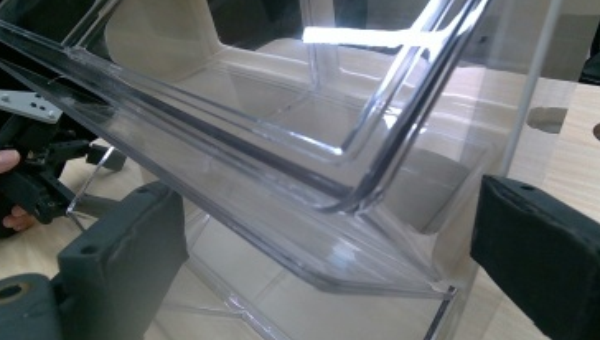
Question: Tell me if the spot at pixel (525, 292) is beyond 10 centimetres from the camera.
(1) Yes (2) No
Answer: (2)

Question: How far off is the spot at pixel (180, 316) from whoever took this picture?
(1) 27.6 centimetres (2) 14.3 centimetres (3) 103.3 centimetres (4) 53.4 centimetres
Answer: (1)

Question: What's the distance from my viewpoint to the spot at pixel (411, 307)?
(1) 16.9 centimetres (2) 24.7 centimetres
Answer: (2)

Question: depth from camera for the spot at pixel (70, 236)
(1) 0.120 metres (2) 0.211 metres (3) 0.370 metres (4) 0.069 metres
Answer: (3)

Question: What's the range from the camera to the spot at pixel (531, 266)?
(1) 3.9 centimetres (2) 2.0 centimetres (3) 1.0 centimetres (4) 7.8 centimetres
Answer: (4)

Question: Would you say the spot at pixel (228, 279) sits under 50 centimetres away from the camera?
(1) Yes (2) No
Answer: (1)

